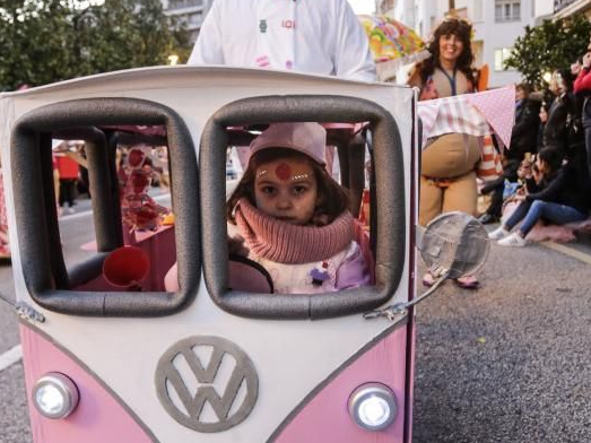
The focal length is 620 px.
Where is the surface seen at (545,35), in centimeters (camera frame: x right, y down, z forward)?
(600, -446, 1479)

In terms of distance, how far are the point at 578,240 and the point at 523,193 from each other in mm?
1371

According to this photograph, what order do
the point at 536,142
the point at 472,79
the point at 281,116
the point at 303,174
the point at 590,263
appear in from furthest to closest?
the point at 536,142 > the point at 590,263 > the point at 472,79 > the point at 303,174 > the point at 281,116

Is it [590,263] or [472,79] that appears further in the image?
[590,263]

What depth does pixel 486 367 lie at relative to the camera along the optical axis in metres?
3.47

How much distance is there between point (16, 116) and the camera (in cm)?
161

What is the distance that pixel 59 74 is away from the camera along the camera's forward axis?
20.3 m

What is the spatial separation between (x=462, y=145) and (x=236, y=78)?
332cm

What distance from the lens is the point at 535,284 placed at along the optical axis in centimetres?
534

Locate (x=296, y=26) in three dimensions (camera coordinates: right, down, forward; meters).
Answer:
(0.01, -1.08, 3.44)

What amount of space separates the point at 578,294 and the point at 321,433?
3973mm

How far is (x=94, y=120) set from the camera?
1.56 metres

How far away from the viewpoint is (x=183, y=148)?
5.01 ft

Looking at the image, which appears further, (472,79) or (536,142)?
(536,142)

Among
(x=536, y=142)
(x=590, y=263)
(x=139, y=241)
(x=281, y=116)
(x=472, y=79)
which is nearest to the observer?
(x=281, y=116)

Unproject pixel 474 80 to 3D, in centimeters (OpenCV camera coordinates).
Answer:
(147, -115, 505)

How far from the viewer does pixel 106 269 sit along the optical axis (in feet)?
7.21

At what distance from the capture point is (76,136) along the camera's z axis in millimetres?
2219

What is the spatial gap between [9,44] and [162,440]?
17978 mm

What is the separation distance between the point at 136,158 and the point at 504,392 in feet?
7.57

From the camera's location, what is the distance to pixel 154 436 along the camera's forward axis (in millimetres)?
1615

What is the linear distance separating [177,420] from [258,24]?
2470mm

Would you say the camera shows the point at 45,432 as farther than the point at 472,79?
No
